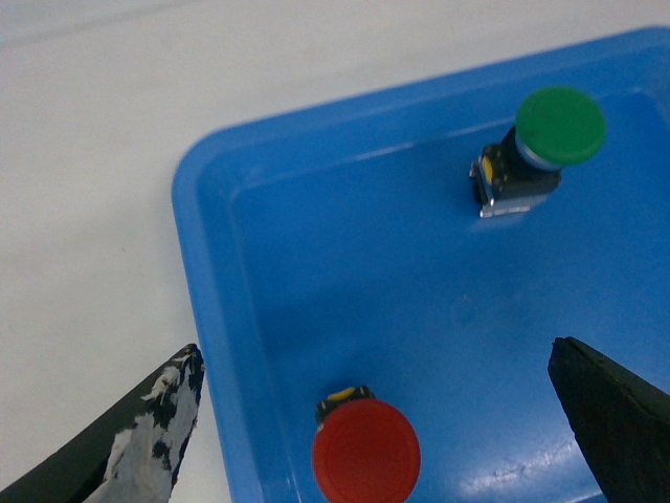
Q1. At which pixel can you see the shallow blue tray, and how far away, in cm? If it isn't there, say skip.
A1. 209,304, 21.0 centimeters

